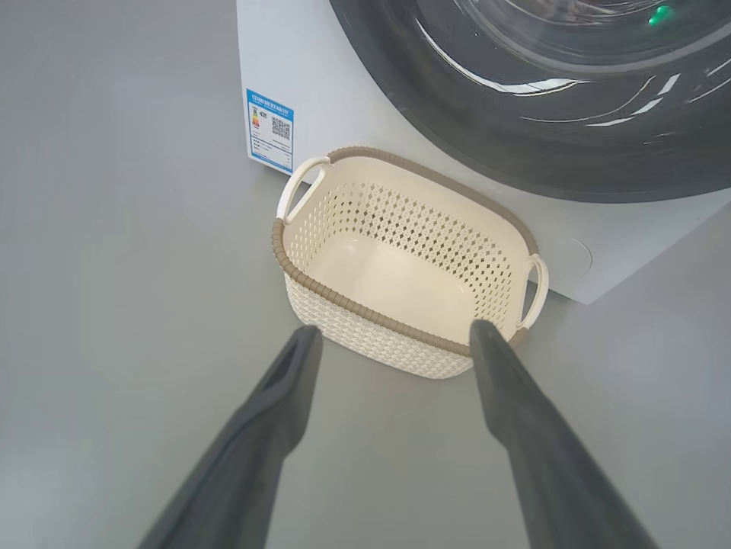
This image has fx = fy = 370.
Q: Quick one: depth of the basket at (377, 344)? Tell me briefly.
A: 37.9 cm, roughly.
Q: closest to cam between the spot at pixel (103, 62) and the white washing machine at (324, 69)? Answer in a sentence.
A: I'd say the white washing machine at (324, 69).
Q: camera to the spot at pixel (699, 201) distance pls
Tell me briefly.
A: Estimated at 34.8 cm.
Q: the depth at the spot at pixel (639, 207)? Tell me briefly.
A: About 38.0 cm.
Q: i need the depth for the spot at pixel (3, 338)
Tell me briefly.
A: Roughly 38.7 cm from the viewpoint.
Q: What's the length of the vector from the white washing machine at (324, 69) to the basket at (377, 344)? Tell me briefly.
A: Estimated: 29.7 cm.
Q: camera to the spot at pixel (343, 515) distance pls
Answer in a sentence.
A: Its depth is about 35.3 cm.
